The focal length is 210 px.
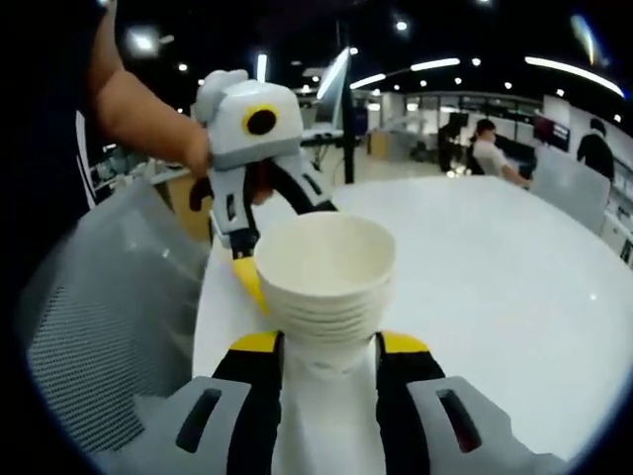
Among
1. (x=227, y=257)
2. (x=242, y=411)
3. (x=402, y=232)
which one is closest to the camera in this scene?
(x=242, y=411)

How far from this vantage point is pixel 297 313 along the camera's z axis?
0.261 ft

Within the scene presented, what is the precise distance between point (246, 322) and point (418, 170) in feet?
15.17

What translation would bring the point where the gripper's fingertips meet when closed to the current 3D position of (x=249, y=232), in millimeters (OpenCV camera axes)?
(-65, -61, 12)

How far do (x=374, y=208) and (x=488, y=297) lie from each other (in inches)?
11.28

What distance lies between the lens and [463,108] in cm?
362.3

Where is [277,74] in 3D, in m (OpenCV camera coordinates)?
(-1.270, -4.350, 4.114)

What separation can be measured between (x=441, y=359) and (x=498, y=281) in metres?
0.16

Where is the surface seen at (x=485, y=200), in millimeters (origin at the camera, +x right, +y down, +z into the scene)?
(467, -118, 478)

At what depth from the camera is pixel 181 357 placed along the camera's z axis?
5.99 inches

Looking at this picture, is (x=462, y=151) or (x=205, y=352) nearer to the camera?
(x=205, y=352)

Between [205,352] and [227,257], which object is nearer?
[205,352]

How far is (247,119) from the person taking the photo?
119 millimetres

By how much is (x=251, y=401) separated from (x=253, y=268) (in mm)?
87

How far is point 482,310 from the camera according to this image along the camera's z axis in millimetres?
177

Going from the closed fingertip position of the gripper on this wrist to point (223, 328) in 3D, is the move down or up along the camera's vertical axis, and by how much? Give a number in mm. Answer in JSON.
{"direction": "down", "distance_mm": 34}

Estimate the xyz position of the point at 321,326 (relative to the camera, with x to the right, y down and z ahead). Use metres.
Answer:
(-0.002, 0.035, 0.080)

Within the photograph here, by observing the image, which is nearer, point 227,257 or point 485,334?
point 485,334

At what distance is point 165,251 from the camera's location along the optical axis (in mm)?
219

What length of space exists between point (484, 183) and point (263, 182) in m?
0.85

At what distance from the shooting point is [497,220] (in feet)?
1.20

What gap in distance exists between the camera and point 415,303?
0.20 meters

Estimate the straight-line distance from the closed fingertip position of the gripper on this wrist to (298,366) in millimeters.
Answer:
63

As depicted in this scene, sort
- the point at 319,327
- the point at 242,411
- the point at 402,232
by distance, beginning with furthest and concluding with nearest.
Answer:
1. the point at 402,232
2. the point at 319,327
3. the point at 242,411

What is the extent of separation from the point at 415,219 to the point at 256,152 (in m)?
0.32

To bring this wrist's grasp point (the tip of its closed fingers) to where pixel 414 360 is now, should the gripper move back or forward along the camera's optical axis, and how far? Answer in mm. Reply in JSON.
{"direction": "back", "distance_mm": 53}

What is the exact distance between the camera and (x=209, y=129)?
13.0 centimetres
